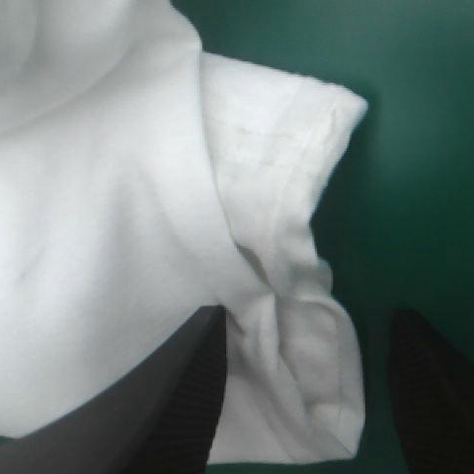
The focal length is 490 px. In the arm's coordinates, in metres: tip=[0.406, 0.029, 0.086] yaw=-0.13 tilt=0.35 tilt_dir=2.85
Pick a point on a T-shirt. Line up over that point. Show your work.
T-shirt: pixel (108, 197)
Going straight down, the gripper lands at: (308, 342)
Gap right in the picture ≈ -0.046 m
Gap up in the picture ≈ 0.035 m
Picture right, in the arm's axes = (cos(yaw), sin(yaw)) = (cos(-0.13), sin(-0.13)) = (0.992, -0.130)
Picture up, in the arm's axes = (-sin(yaw), cos(yaw)) = (0.130, 0.992)
Move = gap right × picture right + gap up × picture up = -0.046 × (0.992, -0.130) + 0.035 × (0.130, 0.992) = (-0.041, 0.041) m
Target = tip + move = (0.406, 0.029) + (-0.041, 0.041) = (0.365, 0.070) m
Length of the move = √((-0.041)² + 0.041²) = 0.058 m
Lined up before the move (within 0.02 m)? 0.058 ≥ 0.02, so no
